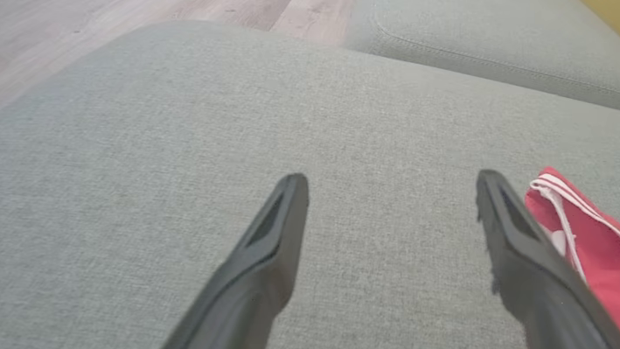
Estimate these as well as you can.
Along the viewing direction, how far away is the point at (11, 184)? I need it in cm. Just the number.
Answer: 27.0
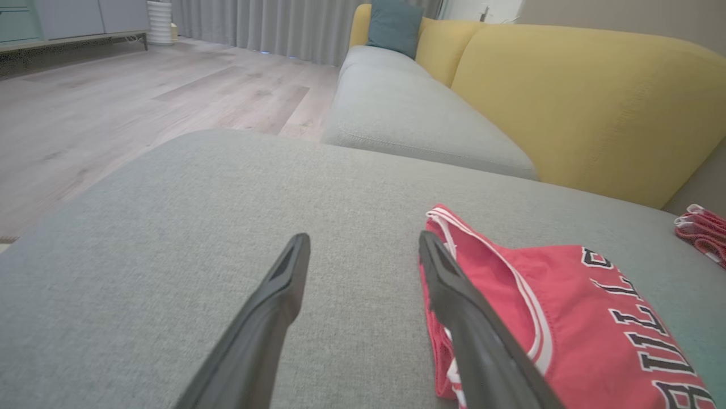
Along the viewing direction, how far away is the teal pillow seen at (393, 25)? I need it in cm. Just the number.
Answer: 240.6
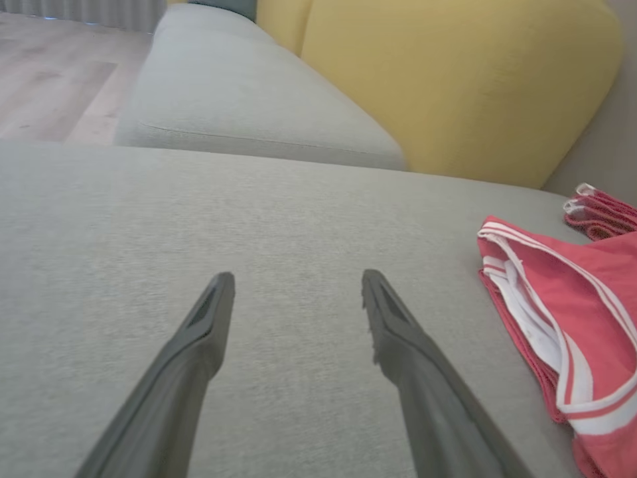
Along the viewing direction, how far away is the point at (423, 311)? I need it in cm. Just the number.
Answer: 23.2
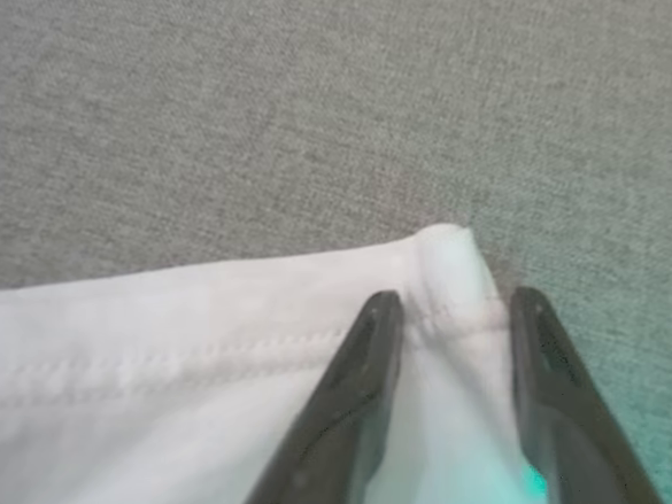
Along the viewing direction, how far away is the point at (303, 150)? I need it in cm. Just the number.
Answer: 11.2
